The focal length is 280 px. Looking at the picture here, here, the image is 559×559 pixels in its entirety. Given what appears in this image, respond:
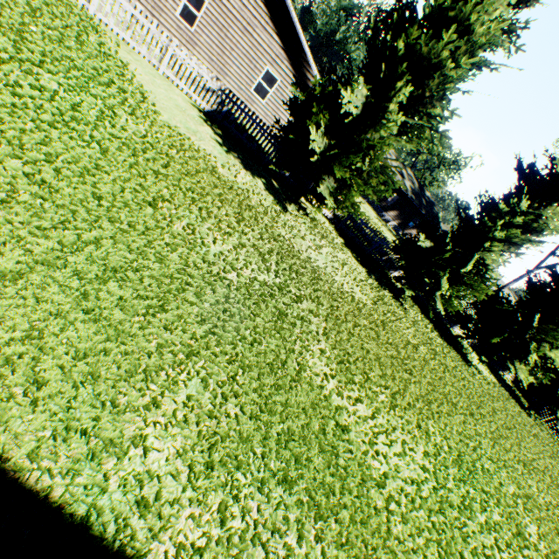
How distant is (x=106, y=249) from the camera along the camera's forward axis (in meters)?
3.76

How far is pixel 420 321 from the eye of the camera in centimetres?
1434

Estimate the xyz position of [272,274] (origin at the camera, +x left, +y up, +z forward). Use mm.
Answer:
(152, 112, 6504)

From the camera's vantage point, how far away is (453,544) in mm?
4988

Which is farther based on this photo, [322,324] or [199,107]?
[199,107]

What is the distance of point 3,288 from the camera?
8.70 ft

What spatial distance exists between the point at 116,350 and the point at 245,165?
906cm

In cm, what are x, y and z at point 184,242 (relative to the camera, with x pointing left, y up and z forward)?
(172, 68, 509)

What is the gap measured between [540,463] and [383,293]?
11002 mm

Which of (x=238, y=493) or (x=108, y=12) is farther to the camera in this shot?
(x=108, y=12)

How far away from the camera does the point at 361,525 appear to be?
3.88 meters

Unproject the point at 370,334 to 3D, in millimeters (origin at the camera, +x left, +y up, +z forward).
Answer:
(-2771, -1657, 8484)

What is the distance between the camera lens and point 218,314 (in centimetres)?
445

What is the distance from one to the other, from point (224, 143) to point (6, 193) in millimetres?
8193

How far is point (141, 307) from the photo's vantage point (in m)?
3.57

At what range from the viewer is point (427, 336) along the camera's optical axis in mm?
13453

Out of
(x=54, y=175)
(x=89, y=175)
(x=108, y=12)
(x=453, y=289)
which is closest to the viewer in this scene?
(x=54, y=175)

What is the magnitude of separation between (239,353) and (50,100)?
546 centimetres

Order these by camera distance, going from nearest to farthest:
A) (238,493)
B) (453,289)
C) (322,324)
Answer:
(238,493), (322,324), (453,289)

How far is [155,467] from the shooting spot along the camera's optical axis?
2658mm

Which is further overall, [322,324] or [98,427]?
[322,324]

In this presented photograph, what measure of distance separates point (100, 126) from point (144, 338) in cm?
464

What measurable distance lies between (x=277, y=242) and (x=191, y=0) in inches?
939
